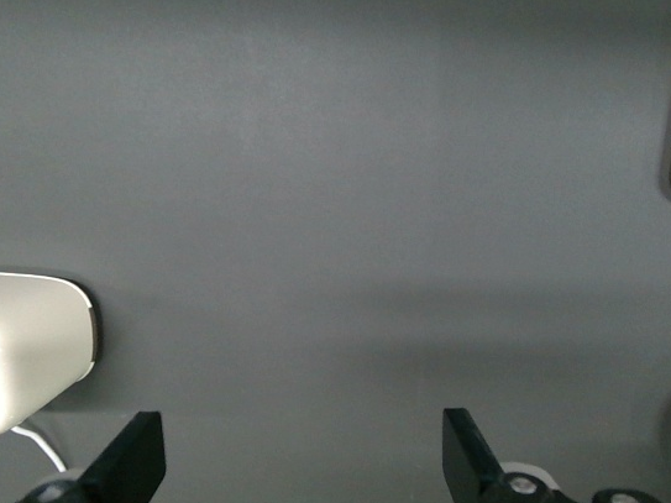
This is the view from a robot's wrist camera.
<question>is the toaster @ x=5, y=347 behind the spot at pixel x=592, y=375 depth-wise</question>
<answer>no</answer>
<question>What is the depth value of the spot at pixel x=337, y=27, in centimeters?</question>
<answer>52.8 cm</answer>
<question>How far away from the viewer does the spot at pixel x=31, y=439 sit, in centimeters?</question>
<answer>62.1 cm</answer>
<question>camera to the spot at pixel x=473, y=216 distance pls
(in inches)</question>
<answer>21.9 in</answer>
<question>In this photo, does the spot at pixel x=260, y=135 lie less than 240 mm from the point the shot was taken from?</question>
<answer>no</answer>
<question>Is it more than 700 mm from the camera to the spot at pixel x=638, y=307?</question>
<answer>no</answer>
